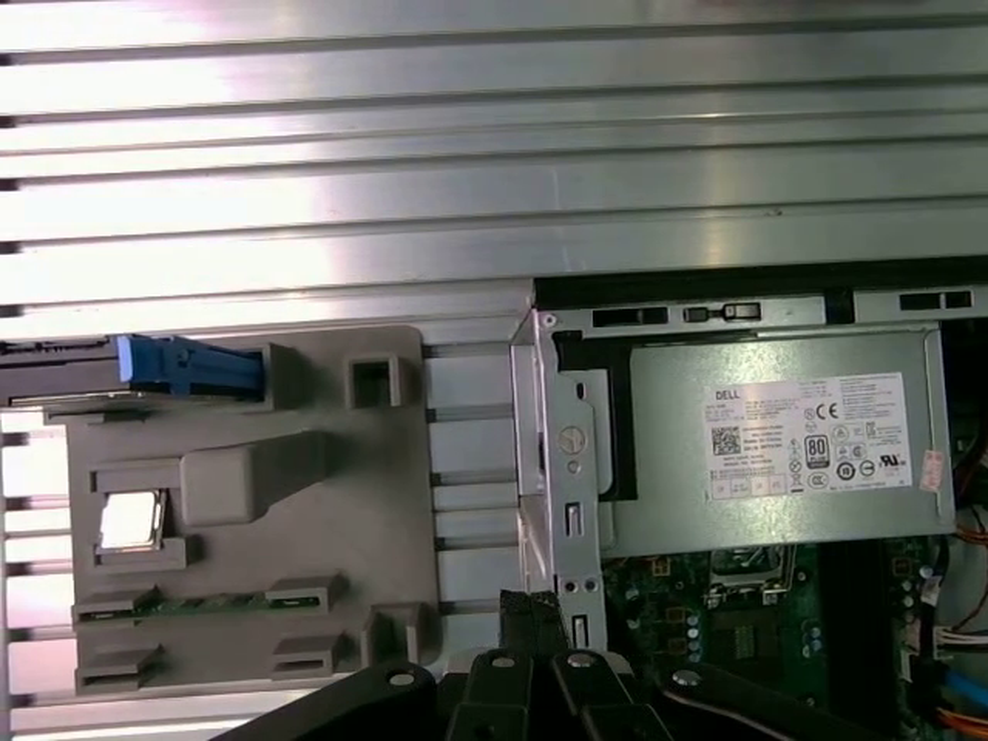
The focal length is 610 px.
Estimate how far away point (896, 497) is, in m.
0.23
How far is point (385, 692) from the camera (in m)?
0.10
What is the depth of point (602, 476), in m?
0.21
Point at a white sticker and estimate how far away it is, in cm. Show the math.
Position in the image: (825, 433)
Edges: (707, 443), (906, 429)
Span in pixels = sqrt((906 - 707)^2 + (443 - 429)^2) = 199 px
Real span ≈ 7.6 cm
Depth = focal length * real span / span in pixels = 610 * 7.6 / 199 = 23.3 cm
